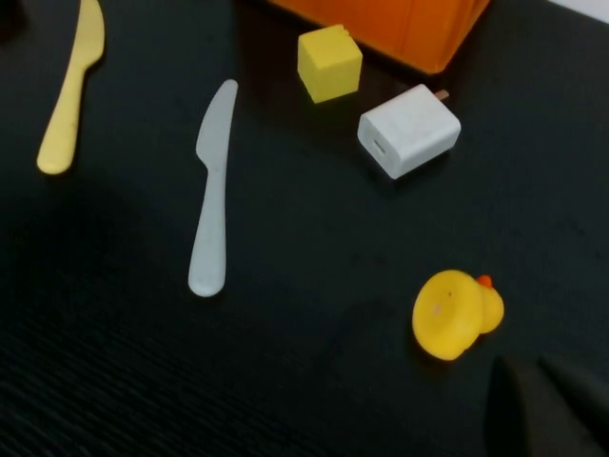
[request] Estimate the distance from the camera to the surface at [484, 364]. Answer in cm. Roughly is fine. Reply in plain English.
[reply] 35 cm or so.
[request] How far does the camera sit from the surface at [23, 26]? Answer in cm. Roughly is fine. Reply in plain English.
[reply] 46 cm, roughly.
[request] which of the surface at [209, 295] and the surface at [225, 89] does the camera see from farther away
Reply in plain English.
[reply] The surface at [225, 89].
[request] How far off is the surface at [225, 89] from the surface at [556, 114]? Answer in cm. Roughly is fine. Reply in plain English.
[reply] It's about 25 cm.
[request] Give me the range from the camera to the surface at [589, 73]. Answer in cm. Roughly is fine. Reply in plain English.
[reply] It's roughly 47 cm from the lens.
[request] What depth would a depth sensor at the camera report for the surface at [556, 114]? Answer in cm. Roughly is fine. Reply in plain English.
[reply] I'd say 45 cm.
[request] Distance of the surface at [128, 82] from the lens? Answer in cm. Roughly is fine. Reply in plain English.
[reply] Close to 44 cm.
